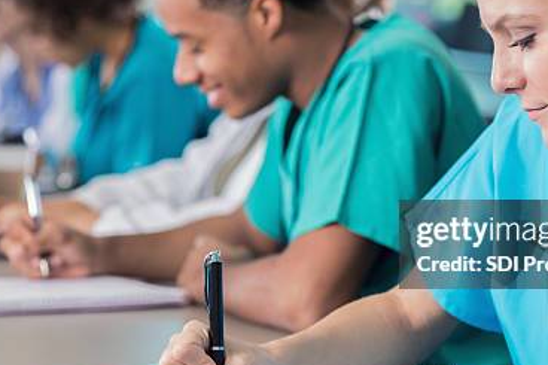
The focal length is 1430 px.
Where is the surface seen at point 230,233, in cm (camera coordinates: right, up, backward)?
(-7, -8, -226)

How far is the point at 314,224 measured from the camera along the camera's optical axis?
6.03ft

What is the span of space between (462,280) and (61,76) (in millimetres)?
2308

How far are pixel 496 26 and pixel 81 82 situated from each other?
79.3 inches

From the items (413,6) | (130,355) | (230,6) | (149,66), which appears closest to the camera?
(130,355)

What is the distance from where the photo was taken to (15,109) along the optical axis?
13.4 ft

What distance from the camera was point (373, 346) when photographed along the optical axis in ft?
4.85

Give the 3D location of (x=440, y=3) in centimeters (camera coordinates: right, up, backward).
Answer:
(75, 80, -639)

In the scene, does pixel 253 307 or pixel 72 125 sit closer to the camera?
pixel 253 307

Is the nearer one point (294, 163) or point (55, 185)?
point (294, 163)

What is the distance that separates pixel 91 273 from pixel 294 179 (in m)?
0.34

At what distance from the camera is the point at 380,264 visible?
6.16 feet

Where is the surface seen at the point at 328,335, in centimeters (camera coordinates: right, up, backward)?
(6, -16, -145)

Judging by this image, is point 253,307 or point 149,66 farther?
point 149,66

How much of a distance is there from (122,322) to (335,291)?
0.27 m

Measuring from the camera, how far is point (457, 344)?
5.64ft

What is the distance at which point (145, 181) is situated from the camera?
278cm

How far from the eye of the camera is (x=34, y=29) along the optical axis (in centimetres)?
311

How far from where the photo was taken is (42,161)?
3.28 metres

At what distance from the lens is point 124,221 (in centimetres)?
247

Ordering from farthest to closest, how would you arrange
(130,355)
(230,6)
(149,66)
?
(149,66)
(230,6)
(130,355)

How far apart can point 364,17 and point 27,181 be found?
61 centimetres

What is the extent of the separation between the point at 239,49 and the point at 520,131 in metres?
0.56
